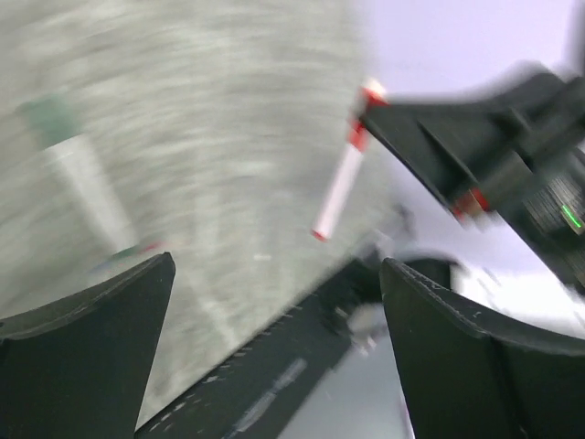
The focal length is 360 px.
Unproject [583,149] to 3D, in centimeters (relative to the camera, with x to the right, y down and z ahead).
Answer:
(16.6, -4.1, 20.1)

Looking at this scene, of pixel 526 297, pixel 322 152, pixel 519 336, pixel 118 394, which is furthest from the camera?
pixel 322 152

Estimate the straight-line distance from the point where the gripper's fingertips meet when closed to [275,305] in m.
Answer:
0.279

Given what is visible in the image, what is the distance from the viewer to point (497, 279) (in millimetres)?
457

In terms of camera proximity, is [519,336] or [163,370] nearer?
[519,336]

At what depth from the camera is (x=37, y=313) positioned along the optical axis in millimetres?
84

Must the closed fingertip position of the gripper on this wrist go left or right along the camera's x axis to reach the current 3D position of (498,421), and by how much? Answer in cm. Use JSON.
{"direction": "right", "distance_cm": 4.5}

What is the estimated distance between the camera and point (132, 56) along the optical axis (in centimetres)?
29.6

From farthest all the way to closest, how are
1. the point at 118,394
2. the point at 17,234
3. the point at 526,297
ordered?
the point at 526,297
the point at 17,234
the point at 118,394

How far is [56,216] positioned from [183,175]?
4.45 inches

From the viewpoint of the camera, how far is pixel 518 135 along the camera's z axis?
20.6 centimetres

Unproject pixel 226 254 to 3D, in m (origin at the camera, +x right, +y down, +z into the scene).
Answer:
(-0.066, 0.033, 0.362)

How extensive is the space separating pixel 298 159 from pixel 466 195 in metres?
0.284

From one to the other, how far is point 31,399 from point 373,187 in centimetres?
63.4

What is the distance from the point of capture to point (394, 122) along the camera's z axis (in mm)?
218

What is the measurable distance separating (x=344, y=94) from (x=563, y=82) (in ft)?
1.396

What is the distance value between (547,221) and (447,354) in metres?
0.195

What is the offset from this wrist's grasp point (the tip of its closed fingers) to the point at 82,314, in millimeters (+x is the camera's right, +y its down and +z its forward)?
(-44, 4, -65)

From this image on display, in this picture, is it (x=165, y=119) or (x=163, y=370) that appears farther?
(x=165, y=119)

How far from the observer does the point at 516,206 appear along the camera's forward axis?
8.88 inches

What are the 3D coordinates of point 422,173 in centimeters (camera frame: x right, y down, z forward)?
(8.3, -3.1, 22.5)

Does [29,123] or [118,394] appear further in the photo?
[29,123]

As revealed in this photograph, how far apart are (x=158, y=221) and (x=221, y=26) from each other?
22.7cm

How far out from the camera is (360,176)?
0.622 m

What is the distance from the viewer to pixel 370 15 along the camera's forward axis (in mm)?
707

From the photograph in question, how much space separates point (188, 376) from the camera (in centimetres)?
31.5

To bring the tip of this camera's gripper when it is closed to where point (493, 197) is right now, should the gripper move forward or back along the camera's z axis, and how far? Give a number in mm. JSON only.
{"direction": "forward", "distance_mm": 65}
